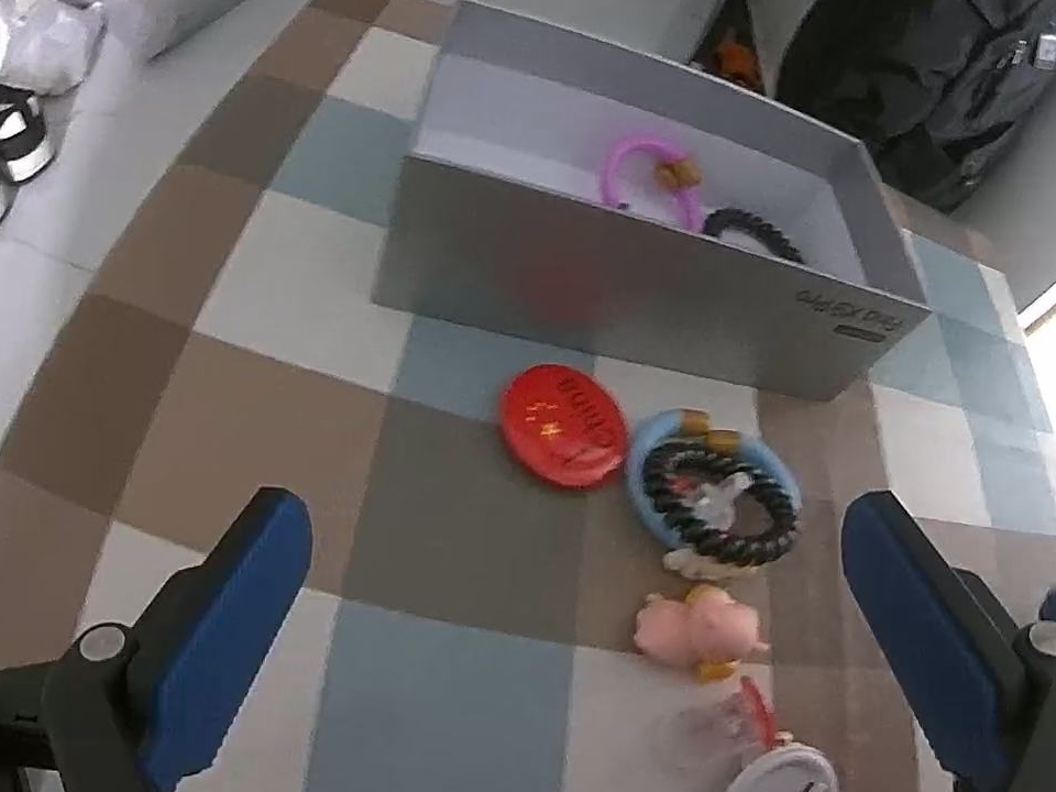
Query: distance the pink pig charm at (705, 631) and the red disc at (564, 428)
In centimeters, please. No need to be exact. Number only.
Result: 7
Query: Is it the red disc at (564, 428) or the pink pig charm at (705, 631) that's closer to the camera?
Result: pink pig charm
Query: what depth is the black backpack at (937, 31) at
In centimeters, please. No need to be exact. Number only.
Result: 45
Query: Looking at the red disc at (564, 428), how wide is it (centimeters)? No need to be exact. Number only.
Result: 4
